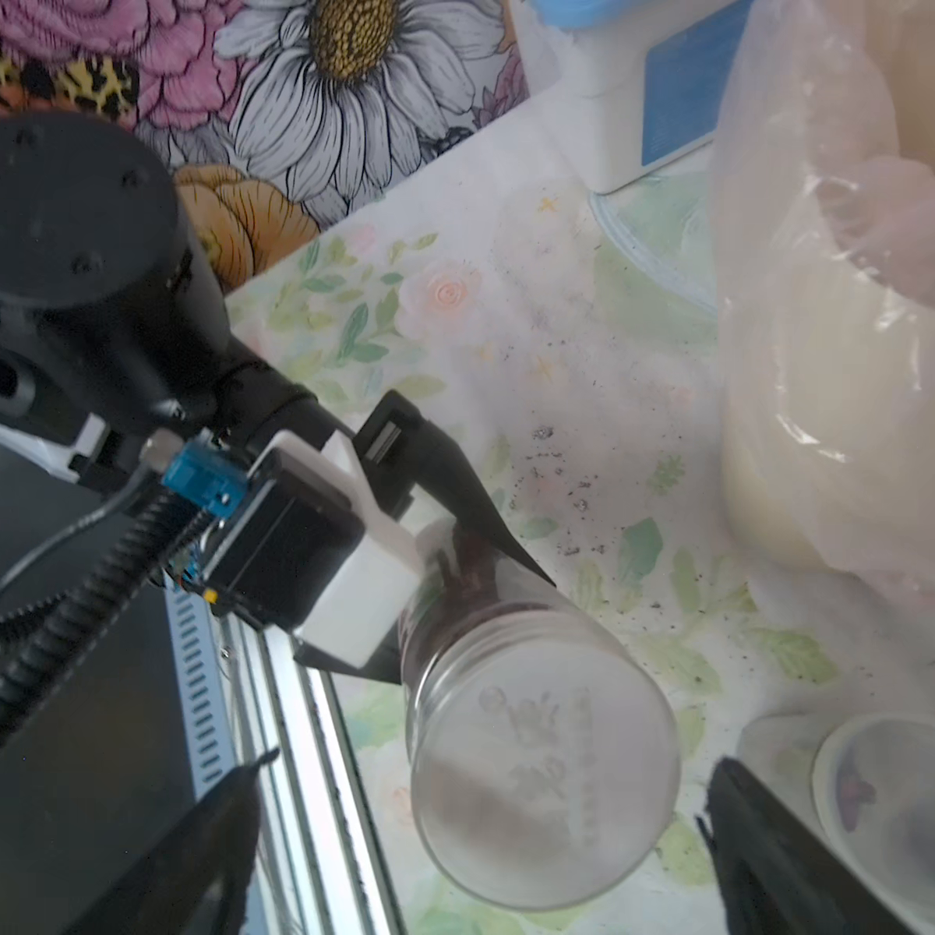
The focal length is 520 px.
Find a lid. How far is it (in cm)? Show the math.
Position in the image: (548, 748)
Endpoints: (416, 738), (677, 787)
Apparent span = √((677 − 416)² + (787 − 738)²) = 266 px
Physical span ≈ 6.1 cm
Depth = focal length × physical span / apparent span = 520 × 6.1 / 266 = 11.9 cm
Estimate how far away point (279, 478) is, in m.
0.113
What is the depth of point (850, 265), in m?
0.143
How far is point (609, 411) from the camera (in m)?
0.435
